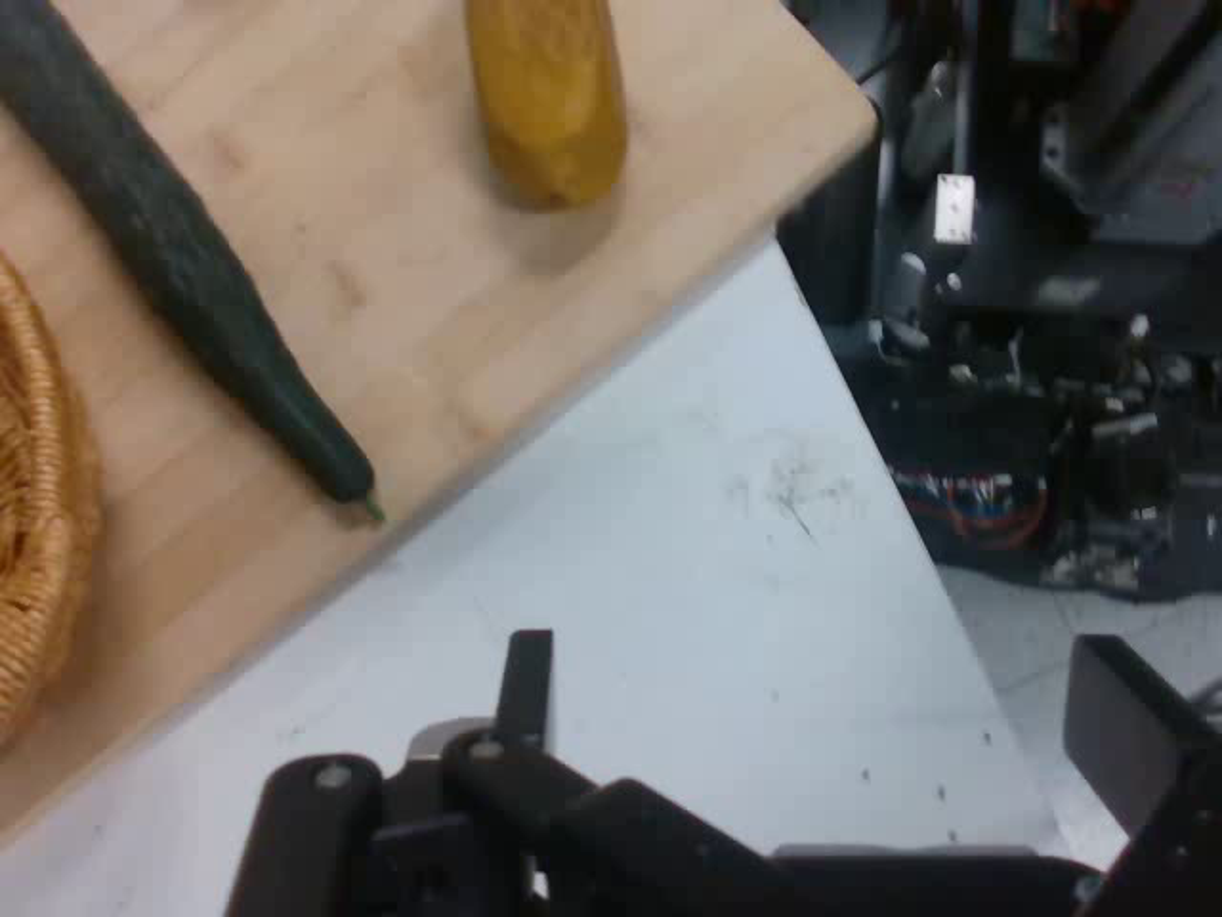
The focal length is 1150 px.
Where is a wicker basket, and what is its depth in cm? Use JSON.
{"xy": [39, 537], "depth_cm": 34.4}
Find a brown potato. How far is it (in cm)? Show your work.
Position in the image: (548, 98)
Edge pixels: (480, 109), (620, 91)
Size in the image = sqrt((620 - 480)**2 + (109 - 91)**2) = 141 px
Real size ~ 4.7 cm
Distance = focal length * real size / size in the image = 1150 * 4.7 / 141 = 38.3 cm
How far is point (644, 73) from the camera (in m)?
0.433
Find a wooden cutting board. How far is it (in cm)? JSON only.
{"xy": [365, 172], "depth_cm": 43.6}
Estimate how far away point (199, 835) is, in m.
0.413
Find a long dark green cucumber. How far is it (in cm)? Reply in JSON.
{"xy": [182, 258], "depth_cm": 40.2}
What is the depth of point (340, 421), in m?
0.423
